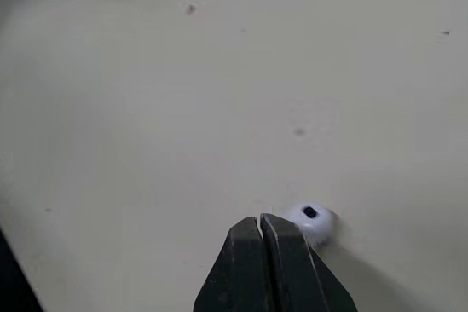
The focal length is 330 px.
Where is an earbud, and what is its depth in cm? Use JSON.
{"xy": [310, 221], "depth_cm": 10.9}
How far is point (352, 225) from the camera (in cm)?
11.0
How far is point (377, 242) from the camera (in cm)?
10.6
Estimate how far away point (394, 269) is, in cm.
10.1
